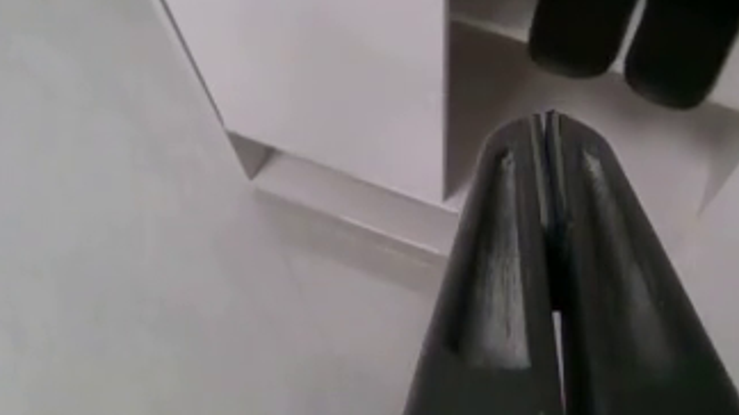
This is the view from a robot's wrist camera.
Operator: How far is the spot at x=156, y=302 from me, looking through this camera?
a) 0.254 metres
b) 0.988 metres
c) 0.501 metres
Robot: b
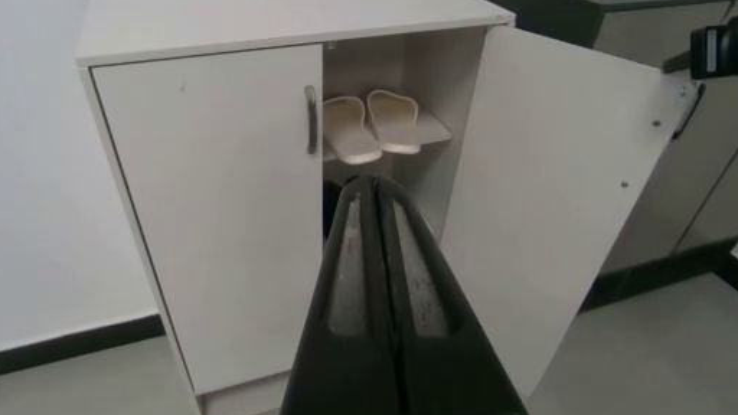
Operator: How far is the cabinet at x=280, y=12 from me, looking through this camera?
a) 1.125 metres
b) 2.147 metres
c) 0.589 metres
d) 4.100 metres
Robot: c
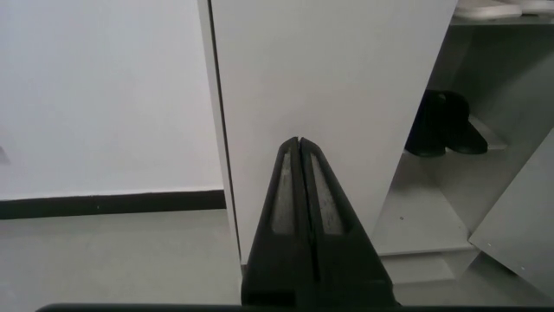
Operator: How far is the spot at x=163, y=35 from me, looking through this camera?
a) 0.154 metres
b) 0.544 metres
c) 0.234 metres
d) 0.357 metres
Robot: b
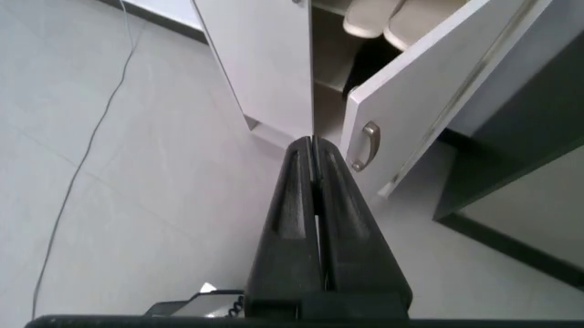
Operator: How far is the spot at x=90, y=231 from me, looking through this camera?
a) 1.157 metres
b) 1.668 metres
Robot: a
